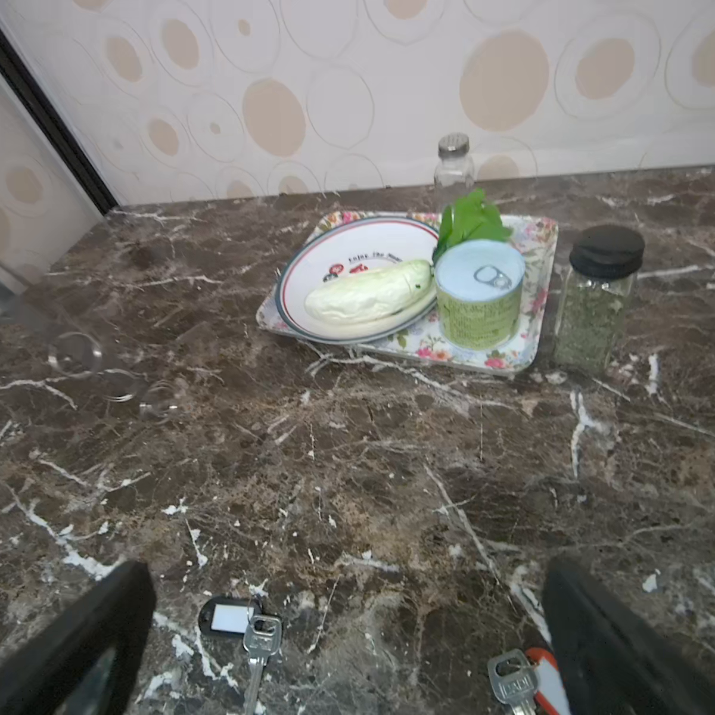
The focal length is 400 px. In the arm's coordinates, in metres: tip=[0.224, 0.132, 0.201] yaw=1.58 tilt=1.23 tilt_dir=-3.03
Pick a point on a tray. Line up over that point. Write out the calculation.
Tray: pixel (417, 344)
Where the gripper would land: (433, 686)
Error right in the image ≈ 0.018 m, after correcting for the viewing angle (in raw pixels, the point is left of the landing spot)
Error up in the image ≈ 0.247 m
Image right, in the arm's axes = (cos(yaw), sin(yaw)) = (cos(1.58), sin(1.58)) = (-0.009, 1.000)
Image up, in the arm's axes = (-sin(yaw), cos(yaw)) = (-1.000, -0.009)
Move = error right × image right + error up × image up = 0.018 × (-0.009, 1.000) + 0.247 × (-1.000, -0.009) = (-0.247, 0.016) m
New position = tip + move = (0.224, 0.132) + (-0.247, 0.016) = (-0.023, 0.148) m
Distance to move = √((-0.247)² + 0.016²) = 0.248 m
Lined up before moving (within 0.02 m)? 0.248 ≥ 0.02, so no
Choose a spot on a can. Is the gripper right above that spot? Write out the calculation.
Can: pixel (481, 266)
Where the gripper would land: (433, 686)
Error right in the image ≈ 0.082 m
Error up in the image ≈ 0.262 m
Image right, in the arm's axes = (cos(yaw), sin(yaw)) = (cos(1.58), sin(1.58)) = (-0.009, 1.000)
Image up, in the arm's axes = (-sin(yaw), cos(yaw)) = (-1.000, -0.009)
Move = error right × image right + error up × image up = 0.082 × (-0.009, 1.000) + 0.262 × (-1.000, -0.009) = (-0.263, 0.080) m
New position = tip + move = (0.224, 0.132) + (-0.263, 0.080) = (-0.039, 0.212) m
Distance to move = √((-0.263)² + 0.080²) = 0.275 m
Lined up (within 0.02 m)? 0.275 ≥ 0.02, so no
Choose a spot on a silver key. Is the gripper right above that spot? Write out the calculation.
Silver key: pixel (263, 631)
Where the gripper would land: (433, 686)
Error right in the image ≈ -0.110 m
Error up in the image ≈ 0.028 m
Image right, in the arm's axes = (cos(yaw), sin(yaw)) = (cos(1.58), sin(1.58)) = (-0.009, 1.000)
Image up, in the arm's axes = (-sin(yaw), cos(yaw)) = (-1.000, -0.009)
Move = error right × image right + error up × image up = -0.110 × (-0.009, 1.000) + 0.028 × (-1.000, -0.009) = (-0.027, -0.110) m
New position = tip + move = (0.224, 0.132) + (-0.027, -0.110) = (0.197, 0.022) m
Distance to move = √((-0.027)² + (-0.110)²) = 0.113 m
Lined up (within 0.02 m)? 0.113 ≥ 0.02, so no
